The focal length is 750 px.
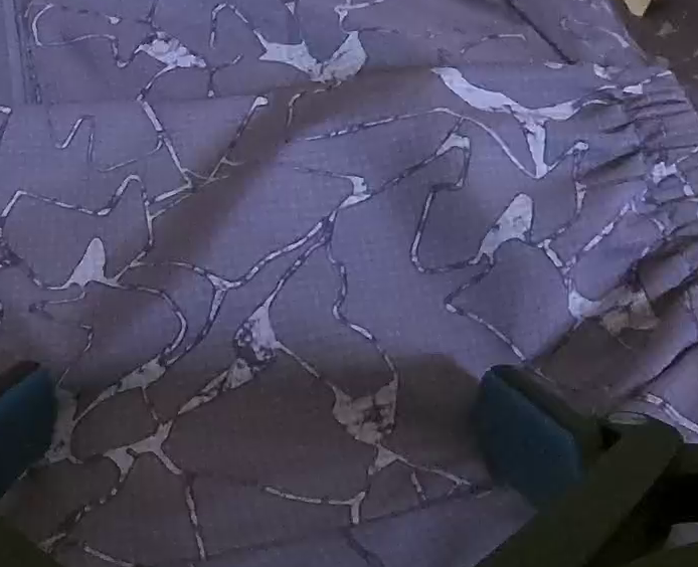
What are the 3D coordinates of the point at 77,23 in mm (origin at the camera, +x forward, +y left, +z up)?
(194, 76, 73)

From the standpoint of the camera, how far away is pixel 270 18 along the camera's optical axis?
199 mm

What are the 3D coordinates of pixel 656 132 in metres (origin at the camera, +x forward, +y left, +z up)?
(0.179, -0.079, 0.037)

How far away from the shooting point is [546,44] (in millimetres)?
200

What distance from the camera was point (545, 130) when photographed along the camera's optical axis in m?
0.175

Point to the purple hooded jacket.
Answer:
[235,137]

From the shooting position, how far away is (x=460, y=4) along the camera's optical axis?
209 millimetres

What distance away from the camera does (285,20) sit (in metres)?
0.198

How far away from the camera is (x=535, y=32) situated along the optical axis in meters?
0.203

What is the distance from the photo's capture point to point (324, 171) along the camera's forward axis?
0.527ft

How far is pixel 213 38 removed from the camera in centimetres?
19.3

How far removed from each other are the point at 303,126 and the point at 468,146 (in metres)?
0.038
